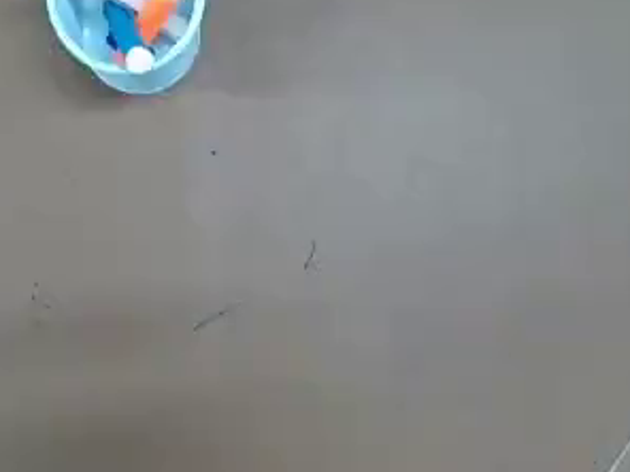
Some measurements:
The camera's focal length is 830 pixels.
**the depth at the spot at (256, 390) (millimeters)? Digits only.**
579

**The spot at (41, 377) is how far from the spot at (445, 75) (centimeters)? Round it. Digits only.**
35

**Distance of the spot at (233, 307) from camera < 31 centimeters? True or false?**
false

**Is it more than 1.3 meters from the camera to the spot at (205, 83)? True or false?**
false

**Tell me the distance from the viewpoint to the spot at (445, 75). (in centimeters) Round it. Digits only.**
59

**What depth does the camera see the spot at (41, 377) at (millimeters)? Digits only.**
565

